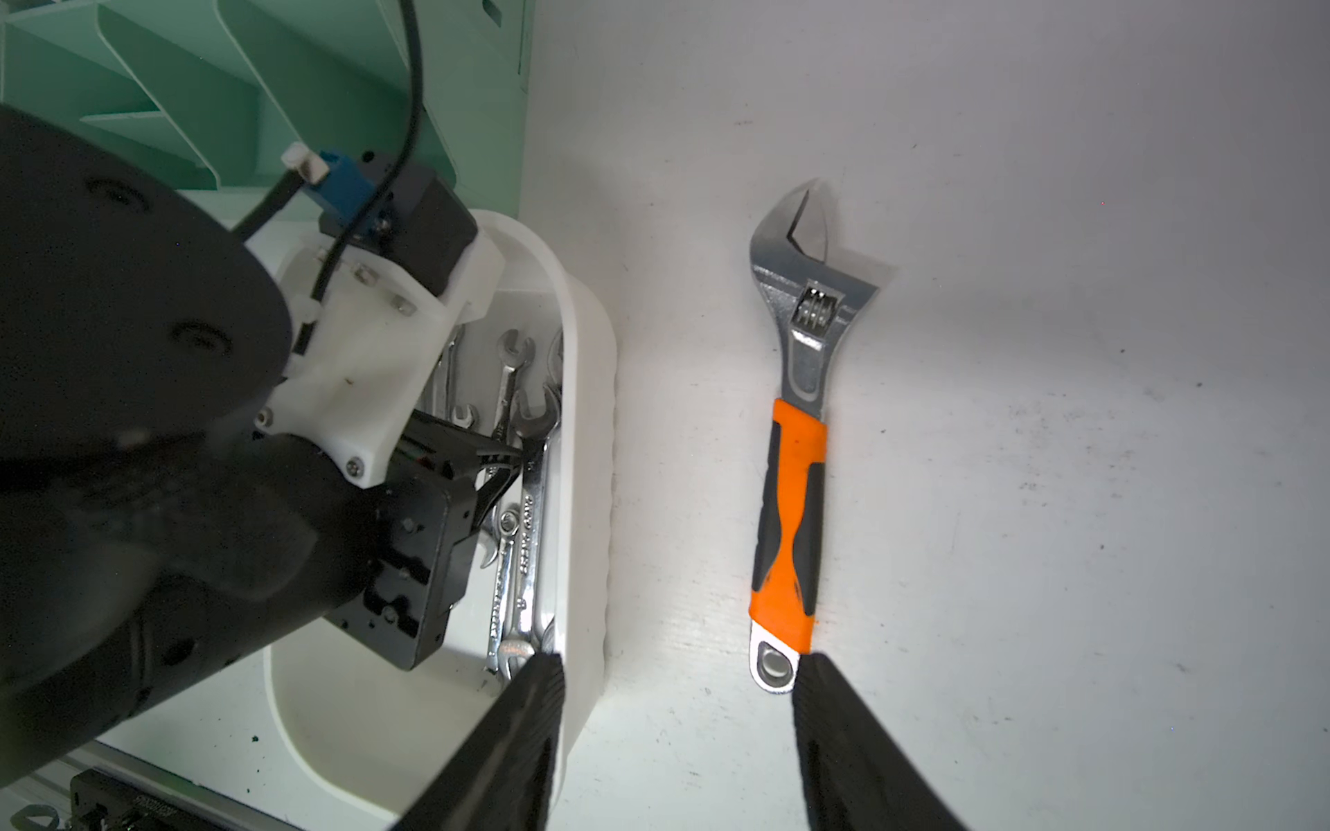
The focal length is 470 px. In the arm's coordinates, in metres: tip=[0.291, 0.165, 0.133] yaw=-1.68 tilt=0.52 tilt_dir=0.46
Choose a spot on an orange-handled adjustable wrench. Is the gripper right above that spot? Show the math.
Orange-handled adjustable wrench: pixel (792, 460)
Where the gripper would land: (748, 522)
Offset right in the image ≈ 0.019 m
Offset up in the image ≈ 0.029 m
Image right, in the arm's axes = (cos(yaw), sin(yaw)) = (cos(-1.68), sin(-1.68)) = (-0.109, -0.994)
Image up, in the arm's axes = (-sin(yaw), cos(yaw)) = (0.994, -0.109)
Move = offset right · image right + offset up · image up = 0.019 · (-0.109, -0.994) + 0.029 · (0.994, -0.109) = (0.027, -0.022) m
Target = tip + move = (0.291, 0.165) + (0.027, -0.022) = (0.318, 0.143) m
Distance to move = √(0.027² + (-0.022)²) = 0.035 m
Lined up (within 0.02 m)? 0.035 ≥ 0.02, so no
